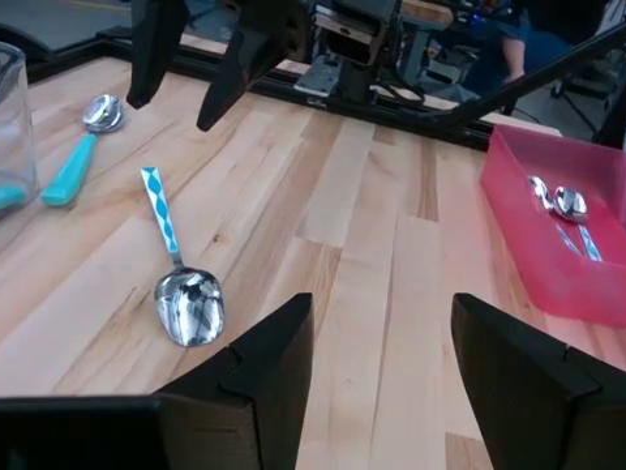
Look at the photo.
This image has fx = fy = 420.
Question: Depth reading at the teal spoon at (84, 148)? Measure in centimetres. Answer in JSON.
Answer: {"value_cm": 41}

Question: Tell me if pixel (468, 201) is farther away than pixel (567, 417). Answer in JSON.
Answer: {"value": true}

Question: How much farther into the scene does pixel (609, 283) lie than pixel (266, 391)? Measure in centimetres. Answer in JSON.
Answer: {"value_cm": 24}

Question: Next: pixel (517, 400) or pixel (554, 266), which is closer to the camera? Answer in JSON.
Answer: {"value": "pixel (517, 400)"}

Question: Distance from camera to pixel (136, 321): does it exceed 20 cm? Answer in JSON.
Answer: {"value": true}

